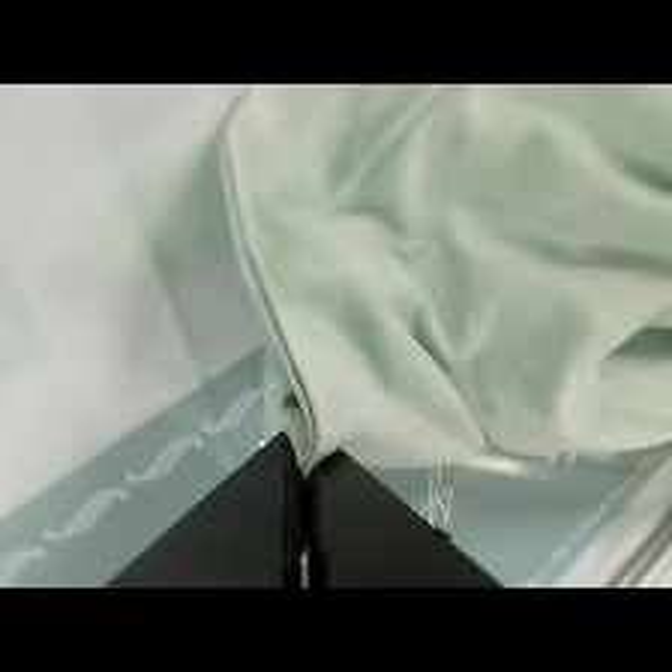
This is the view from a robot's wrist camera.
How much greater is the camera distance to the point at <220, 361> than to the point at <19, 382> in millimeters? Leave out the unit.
45
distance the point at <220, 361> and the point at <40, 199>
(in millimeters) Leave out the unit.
92
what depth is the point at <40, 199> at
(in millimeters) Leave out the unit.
228
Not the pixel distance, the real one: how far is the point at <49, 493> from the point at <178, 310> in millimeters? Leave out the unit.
80
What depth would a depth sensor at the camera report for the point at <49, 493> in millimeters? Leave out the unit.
257
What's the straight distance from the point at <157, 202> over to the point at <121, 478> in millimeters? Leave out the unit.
104
